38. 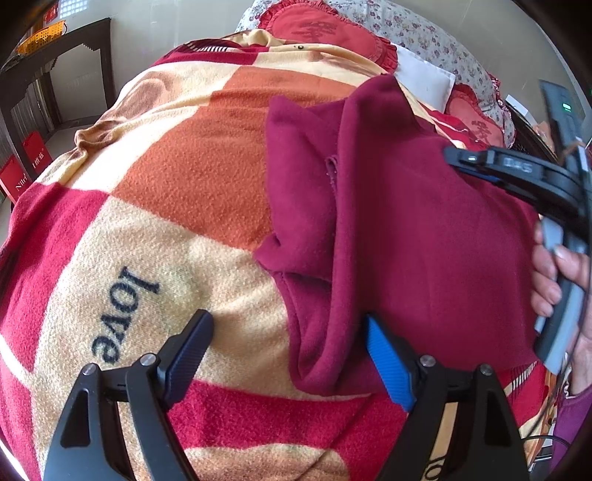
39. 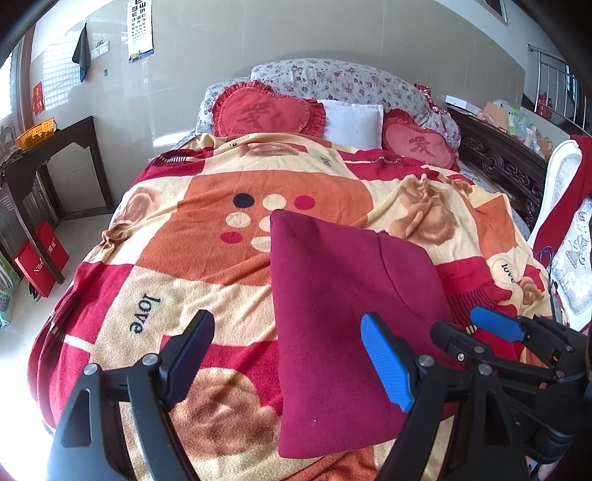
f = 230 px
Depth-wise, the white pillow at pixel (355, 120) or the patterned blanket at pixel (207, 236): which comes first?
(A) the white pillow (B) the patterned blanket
(B)
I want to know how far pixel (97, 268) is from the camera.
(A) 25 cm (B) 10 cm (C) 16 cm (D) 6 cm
(A)
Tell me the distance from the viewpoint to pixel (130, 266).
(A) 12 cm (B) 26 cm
(B)
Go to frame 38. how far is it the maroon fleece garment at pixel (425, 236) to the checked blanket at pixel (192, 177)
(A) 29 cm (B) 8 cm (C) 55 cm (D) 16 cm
(D)
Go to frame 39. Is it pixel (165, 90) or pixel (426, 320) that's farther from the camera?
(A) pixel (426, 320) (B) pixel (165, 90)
(B)
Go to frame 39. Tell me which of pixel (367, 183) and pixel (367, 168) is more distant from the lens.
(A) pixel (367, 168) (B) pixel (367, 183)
(A)
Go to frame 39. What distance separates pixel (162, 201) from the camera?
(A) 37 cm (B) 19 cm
(A)
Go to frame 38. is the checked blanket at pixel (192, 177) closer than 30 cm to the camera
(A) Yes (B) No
(A)
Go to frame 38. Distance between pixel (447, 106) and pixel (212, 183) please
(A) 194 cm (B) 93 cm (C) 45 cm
(B)
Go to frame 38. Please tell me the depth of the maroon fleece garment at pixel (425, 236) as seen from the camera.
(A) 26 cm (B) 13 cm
(B)
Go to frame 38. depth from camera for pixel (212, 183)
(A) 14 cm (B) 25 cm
(A)
